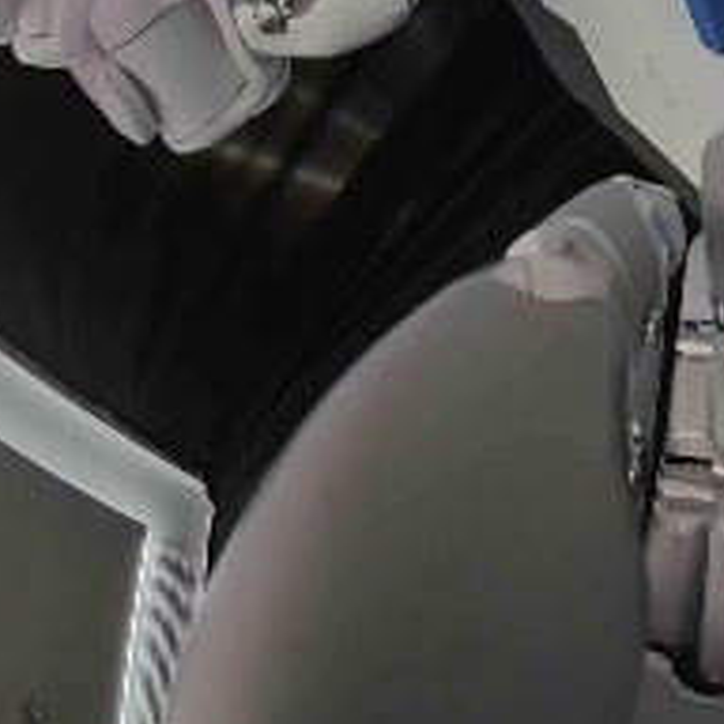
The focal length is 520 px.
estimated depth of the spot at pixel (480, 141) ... 76.0 cm
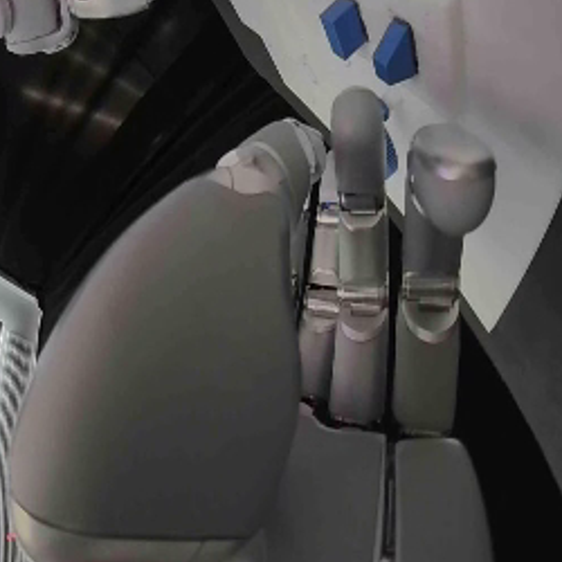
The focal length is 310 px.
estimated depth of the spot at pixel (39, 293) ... 104.4 cm
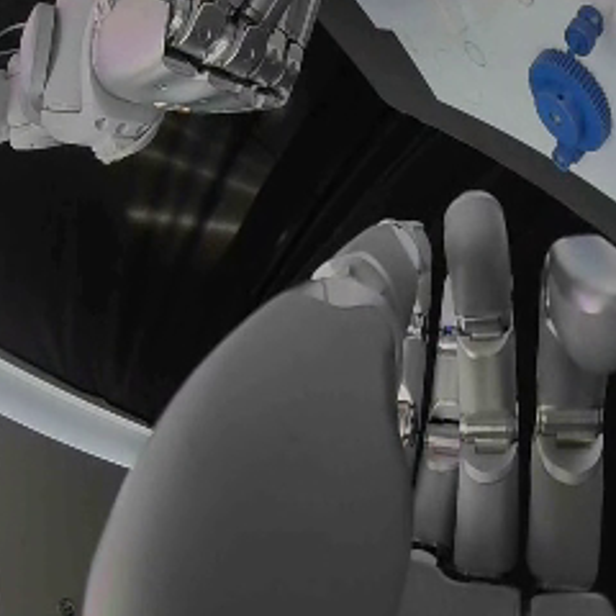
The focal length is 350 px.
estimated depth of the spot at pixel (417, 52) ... 33.2 cm
